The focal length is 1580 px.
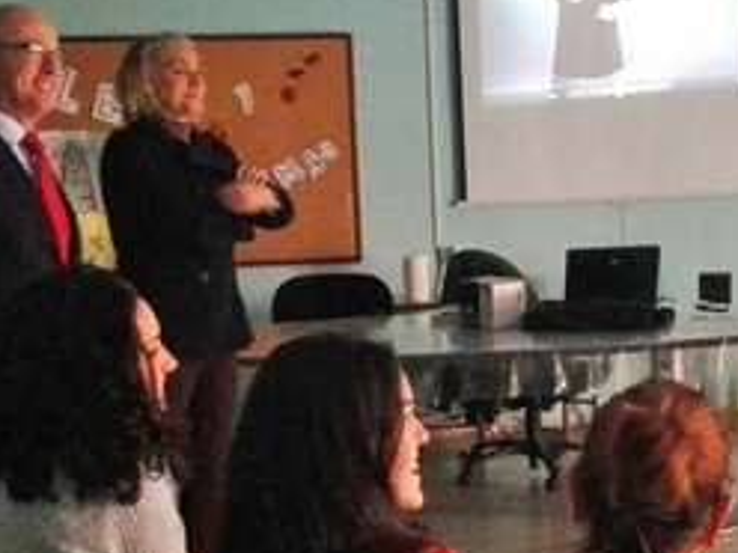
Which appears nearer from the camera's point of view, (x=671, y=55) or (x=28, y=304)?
(x=28, y=304)

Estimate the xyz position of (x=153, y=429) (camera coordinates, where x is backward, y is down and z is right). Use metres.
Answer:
(-2.05, 0.20, -0.27)

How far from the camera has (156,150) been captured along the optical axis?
3699mm

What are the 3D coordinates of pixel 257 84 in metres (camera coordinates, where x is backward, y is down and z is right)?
(-6.40, -0.75, -0.43)

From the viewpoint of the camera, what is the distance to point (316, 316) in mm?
5391

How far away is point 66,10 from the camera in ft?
20.9

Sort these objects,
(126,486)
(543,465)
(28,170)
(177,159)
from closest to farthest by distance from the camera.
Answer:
(126,486), (28,170), (177,159), (543,465)

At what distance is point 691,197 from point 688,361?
211 cm

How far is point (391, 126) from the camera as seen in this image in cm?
648

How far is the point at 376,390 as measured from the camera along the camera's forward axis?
170 cm

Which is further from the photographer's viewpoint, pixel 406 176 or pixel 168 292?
pixel 406 176

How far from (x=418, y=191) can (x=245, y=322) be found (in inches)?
107

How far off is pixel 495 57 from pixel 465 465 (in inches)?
69.1

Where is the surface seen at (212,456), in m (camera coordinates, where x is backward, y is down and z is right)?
(-3.81, 0.43, -0.37)

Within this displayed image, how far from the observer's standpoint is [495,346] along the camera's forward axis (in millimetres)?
4243

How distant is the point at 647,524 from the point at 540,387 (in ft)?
9.24

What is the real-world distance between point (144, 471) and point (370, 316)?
312cm

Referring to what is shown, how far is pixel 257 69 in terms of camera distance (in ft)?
21.0

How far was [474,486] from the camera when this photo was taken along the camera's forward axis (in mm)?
5571

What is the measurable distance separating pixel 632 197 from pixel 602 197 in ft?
0.41

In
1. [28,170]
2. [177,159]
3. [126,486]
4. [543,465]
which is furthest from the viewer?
[543,465]

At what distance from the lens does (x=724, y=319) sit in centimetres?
467

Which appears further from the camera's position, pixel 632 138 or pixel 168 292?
pixel 632 138
